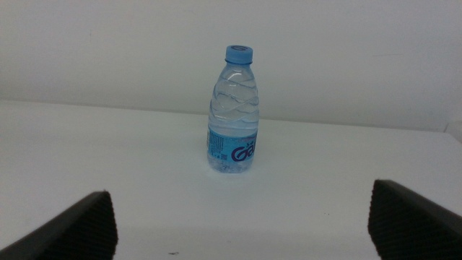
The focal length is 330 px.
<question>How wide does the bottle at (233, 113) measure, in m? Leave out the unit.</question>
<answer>0.061</answer>
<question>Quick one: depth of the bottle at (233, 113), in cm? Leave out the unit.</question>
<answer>38.7</answer>
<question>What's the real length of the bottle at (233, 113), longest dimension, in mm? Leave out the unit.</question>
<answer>159</answer>
